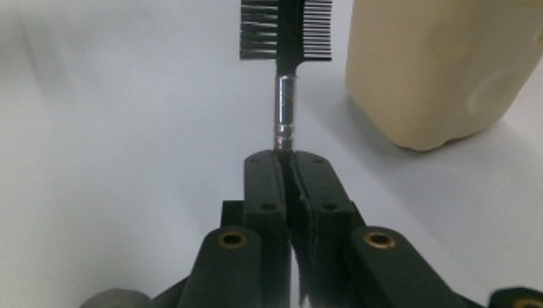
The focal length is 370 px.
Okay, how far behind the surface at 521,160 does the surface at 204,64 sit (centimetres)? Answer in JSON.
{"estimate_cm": 8.0}

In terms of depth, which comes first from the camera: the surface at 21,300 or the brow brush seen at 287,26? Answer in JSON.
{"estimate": "brow brush seen at 287,26"}

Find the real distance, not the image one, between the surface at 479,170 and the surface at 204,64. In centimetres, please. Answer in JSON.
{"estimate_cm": 21.6}

